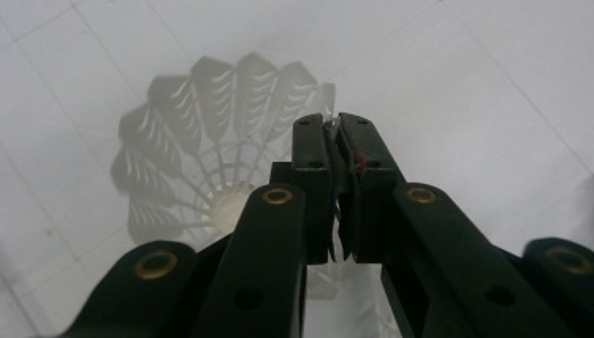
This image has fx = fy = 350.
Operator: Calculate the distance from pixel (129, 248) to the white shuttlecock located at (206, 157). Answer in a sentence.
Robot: They're about 51 millimetres apart.
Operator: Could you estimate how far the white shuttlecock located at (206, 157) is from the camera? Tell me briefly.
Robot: 160 millimetres from the camera.
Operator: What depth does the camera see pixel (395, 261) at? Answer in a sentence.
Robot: The camera is 79 millimetres from pixel (395, 261).
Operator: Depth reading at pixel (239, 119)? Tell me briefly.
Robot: Looks like 163 millimetres.
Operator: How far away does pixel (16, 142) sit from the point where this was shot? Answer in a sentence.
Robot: I'd say 159 millimetres.
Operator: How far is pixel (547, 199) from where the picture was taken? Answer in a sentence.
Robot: Pixel (547, 199) sits about 158 millimetres away.
